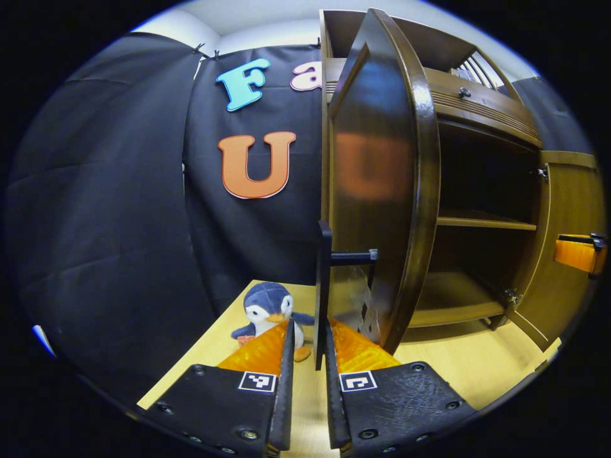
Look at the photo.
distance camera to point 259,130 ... 70 centimeters.
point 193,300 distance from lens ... 68 centimeters.
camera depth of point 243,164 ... 72 centimeters.
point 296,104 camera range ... 66 centimeters.
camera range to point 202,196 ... 71 centimeters.
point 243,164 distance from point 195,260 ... 46 centimeters.
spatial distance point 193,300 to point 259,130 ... 80 centimeters.
